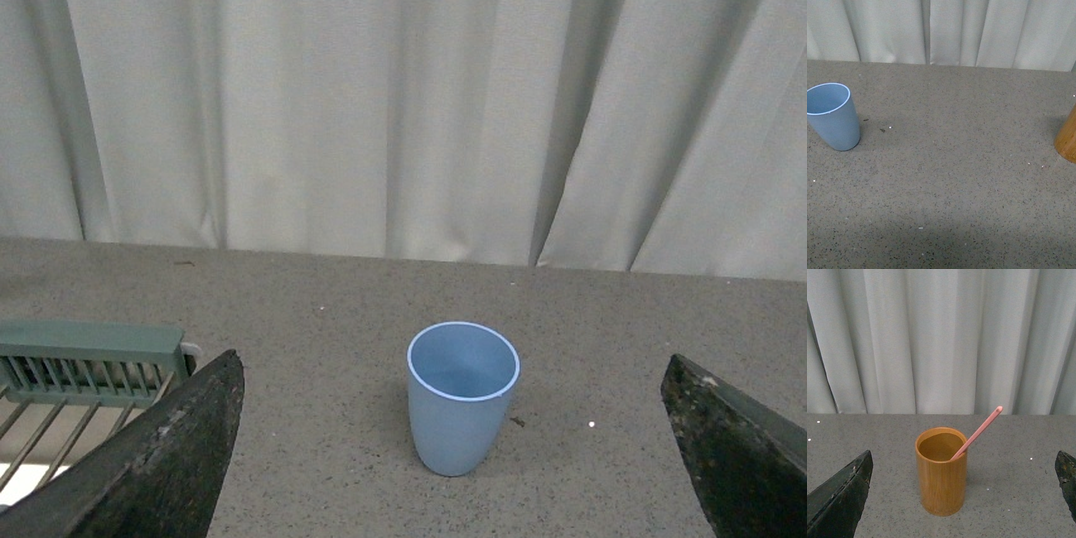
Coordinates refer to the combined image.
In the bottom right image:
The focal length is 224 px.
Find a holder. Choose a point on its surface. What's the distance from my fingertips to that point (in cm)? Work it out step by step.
Where the fingertips would meet: at (958, 456), depth ~ 10.0 cm
Holder: at (941, 482), depth ~ 33.3 cm
Forward = object depth - fingertip depth = 33.3 - 10.0 = 23.3 cm
Right of the fingertips ~ -0.8 cm
Down from the fingertips ~ 9.1 cm
Total distance = sqrt(forward**2 + right**2 + down**2) = sqrt(23.3**2 + (-0.8)**2 + 9.1**2) = 25.0 cm
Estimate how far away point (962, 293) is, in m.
0.48
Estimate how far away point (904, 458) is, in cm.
49.4
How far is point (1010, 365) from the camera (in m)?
0.58
